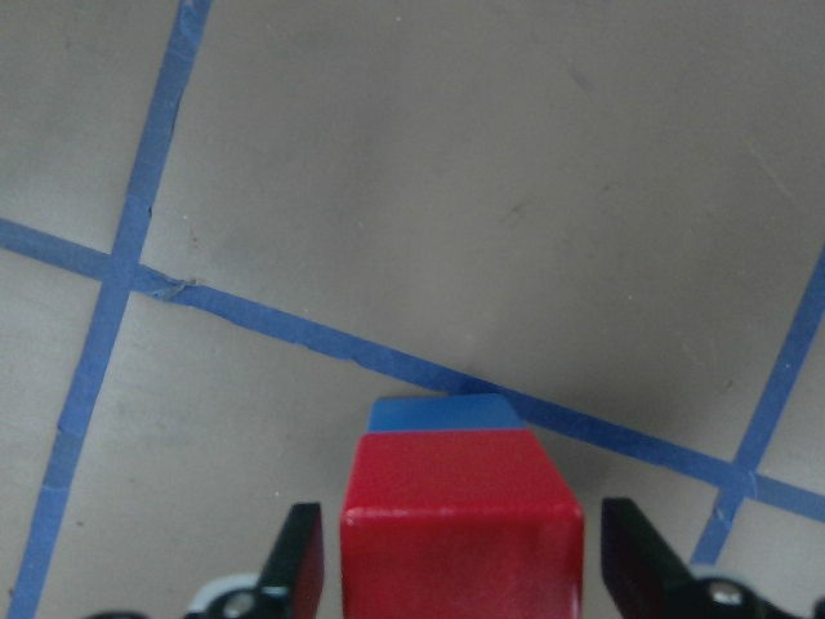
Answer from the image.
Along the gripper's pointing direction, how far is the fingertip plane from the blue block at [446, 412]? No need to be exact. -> In the gripper's forward direction, the gap from the tips to the blue block at [446, 412] measures 39 millimeters.
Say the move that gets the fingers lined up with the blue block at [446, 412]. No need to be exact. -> Aiming the tool tip at the blue block at [446, 412] without moving forward requires 2 millimeters to the left and 21 millimeters up.
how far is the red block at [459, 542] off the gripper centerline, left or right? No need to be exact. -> The off-center distance of the red block at [459, 542] from the gripper centerline is 3 millimeters to the left.
